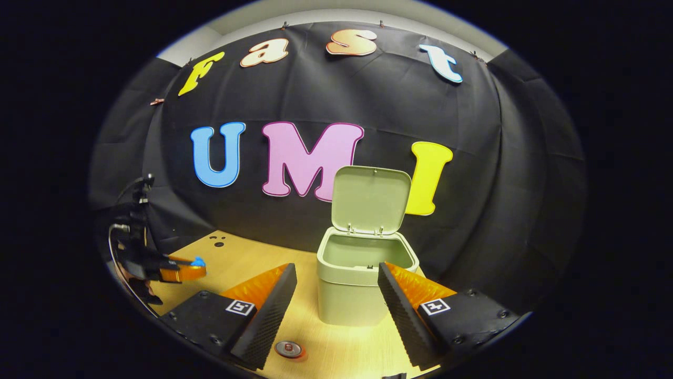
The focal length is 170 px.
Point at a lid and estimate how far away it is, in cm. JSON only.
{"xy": [370, 196], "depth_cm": 41.1}
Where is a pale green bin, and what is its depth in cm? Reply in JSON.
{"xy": [363, 242], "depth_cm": 45.9}
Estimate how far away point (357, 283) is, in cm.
25.3
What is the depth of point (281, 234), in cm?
70.4
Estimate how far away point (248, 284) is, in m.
0.096
